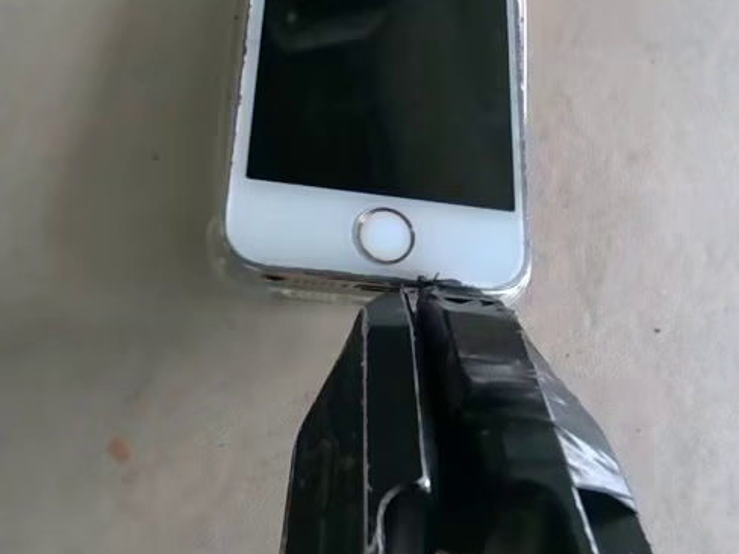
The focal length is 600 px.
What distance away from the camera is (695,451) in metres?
0.128

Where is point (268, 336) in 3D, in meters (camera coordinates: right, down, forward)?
(-0.019, 0.011, 0.110)

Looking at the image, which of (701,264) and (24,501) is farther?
(701,264)

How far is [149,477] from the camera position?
0.102 meters

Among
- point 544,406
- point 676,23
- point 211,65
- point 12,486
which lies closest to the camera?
point 544,406

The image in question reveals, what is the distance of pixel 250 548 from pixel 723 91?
0.152m

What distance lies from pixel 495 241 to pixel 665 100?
70mm

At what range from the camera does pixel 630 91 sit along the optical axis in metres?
0.142

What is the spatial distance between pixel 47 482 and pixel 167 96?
7.3 centimetres

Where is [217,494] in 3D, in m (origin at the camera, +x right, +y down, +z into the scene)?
(-0.027, 0.038, 0.104)

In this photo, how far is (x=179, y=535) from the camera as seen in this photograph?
102 millimetres

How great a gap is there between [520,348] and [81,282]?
7.7 cm

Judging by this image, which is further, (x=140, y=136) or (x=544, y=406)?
(x=140, y=136)

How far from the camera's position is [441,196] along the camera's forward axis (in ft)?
0.355

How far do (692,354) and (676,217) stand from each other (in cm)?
3.2

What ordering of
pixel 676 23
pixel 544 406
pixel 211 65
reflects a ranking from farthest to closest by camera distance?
pixel 676 23
pixel 211 65
pixel 544 406

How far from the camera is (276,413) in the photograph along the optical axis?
10.9 centimetres

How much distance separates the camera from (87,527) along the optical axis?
99mm

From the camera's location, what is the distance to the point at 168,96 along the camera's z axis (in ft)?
0.375

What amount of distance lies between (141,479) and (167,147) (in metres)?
0.060

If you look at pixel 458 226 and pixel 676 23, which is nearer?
pixel 458 226

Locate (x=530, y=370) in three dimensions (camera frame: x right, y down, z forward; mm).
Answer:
(18, 11, 69)

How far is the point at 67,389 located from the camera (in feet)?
0.333
